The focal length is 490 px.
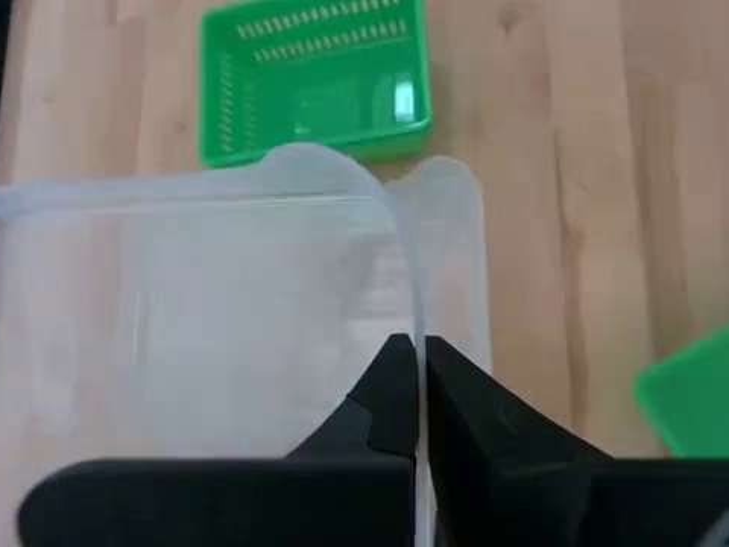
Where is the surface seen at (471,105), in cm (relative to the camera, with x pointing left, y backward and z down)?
(-7.6, -34.6, -11.8)

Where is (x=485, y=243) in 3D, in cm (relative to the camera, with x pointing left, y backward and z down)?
(-8.0, -32.5, -2.0)

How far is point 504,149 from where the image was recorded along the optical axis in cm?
33.4

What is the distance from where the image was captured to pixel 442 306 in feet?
1.049

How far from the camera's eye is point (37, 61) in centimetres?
47.4

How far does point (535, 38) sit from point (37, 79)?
449 mm

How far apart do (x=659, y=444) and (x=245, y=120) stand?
0.345 meters

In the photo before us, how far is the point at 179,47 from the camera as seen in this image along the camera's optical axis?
1.406ft

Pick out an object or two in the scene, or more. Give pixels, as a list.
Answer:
- clear basket (175, 304)

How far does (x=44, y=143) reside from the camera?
453 mm

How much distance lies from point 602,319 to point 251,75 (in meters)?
0.302

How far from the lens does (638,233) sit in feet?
0.991

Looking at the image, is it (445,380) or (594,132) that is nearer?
(445,380)

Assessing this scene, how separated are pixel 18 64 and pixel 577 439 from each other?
59.5cm

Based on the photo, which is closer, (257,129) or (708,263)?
(708,263)

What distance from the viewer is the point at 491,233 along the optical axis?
0.327 metres

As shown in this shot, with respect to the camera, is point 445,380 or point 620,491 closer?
point 620,491

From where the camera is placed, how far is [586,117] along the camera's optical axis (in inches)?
12.71
